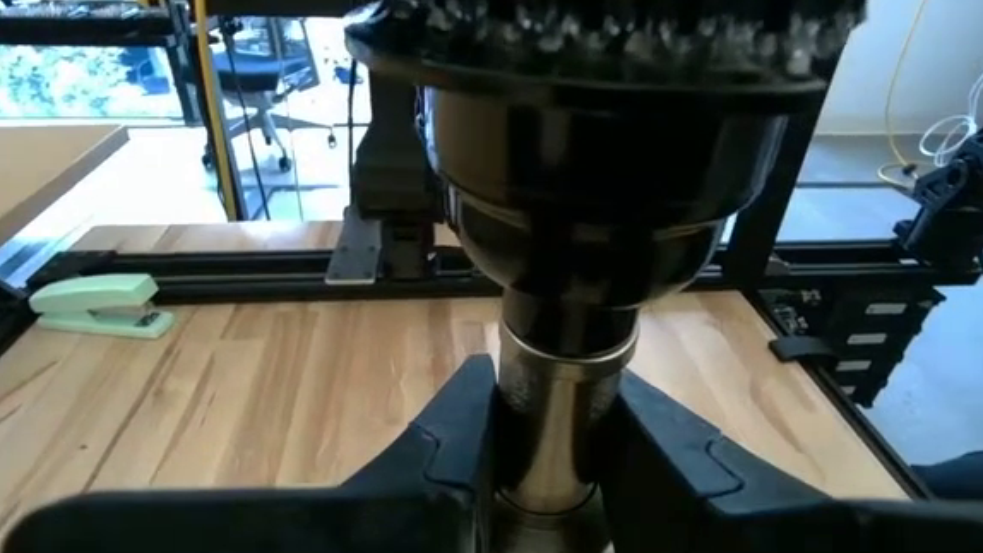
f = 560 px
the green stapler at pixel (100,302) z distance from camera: 529 mm
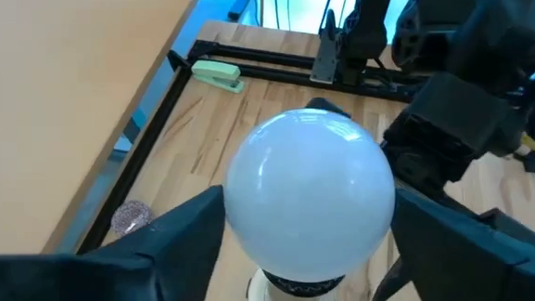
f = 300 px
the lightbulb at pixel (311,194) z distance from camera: 89 mm
